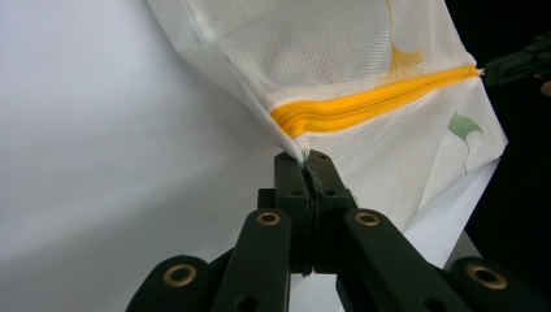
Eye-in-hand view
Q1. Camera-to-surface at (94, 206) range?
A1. 11 cm

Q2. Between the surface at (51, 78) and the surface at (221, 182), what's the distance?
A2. 9 cm

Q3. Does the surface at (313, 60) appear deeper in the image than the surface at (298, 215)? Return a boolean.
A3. True

